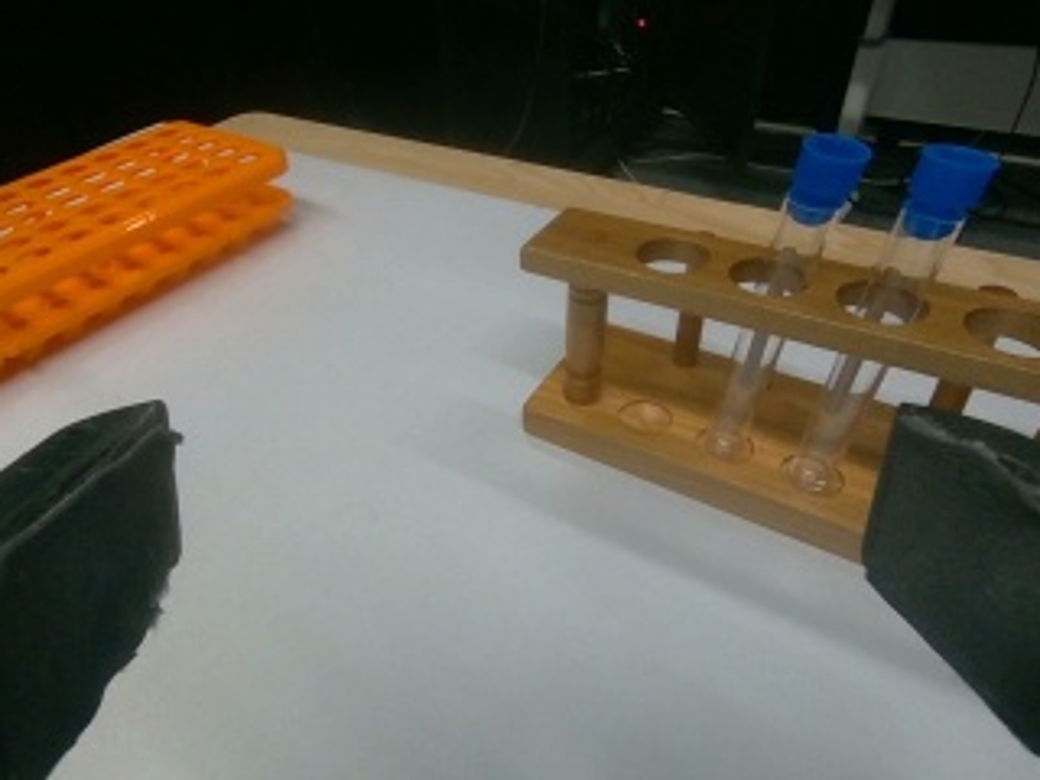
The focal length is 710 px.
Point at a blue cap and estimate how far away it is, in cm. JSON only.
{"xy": [833, 157], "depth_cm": 17.7}
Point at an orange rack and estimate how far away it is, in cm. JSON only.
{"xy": [24, 264], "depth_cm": 34.3}
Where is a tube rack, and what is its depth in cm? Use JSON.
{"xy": [622, 404], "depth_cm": 27.4}
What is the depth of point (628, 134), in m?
1.982
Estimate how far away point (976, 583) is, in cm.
7.1
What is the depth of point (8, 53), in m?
1.029
